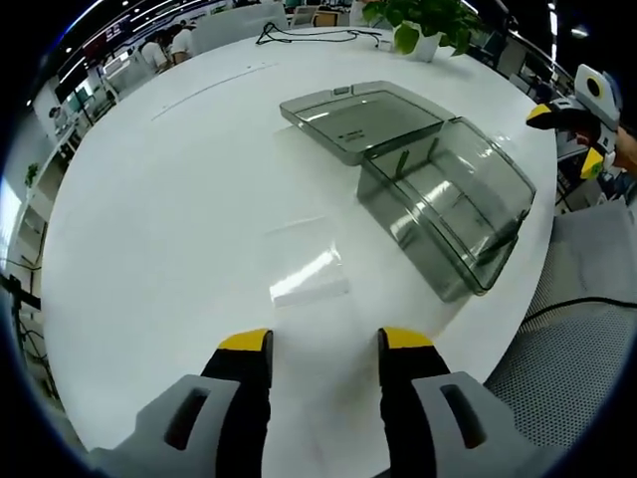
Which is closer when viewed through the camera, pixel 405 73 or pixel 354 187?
pixel 354 187

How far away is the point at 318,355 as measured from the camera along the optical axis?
11.5 cm

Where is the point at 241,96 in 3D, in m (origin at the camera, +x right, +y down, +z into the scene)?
(-0.125, -0.217, 0.249)

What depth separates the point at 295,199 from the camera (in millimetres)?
162

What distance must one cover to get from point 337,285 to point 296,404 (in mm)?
85

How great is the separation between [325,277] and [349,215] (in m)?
0.051

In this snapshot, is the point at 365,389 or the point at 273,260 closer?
the point at 365,389

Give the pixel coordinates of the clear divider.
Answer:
(310, 274)

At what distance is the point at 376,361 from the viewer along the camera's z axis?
4.42 inches

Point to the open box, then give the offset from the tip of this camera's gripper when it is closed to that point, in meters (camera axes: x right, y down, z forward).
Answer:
(448,213), offset (0.106, -0.080, 0.044)

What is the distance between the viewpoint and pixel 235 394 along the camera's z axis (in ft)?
0.172

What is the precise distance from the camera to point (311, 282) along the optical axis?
135mm

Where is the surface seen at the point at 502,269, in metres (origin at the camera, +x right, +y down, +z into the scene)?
(0.105, 0.019, 0.089)

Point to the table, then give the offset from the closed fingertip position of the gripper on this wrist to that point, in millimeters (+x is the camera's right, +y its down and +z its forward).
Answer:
(180, 199), offset (-139, -95, 48)

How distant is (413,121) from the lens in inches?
7.18

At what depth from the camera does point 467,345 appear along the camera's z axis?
0.113 metres

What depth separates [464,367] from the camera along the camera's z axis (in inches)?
4.14

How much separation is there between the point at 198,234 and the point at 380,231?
0.471 ft

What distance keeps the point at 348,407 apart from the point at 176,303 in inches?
5.54

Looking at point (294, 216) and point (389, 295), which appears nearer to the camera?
point (389, 295)
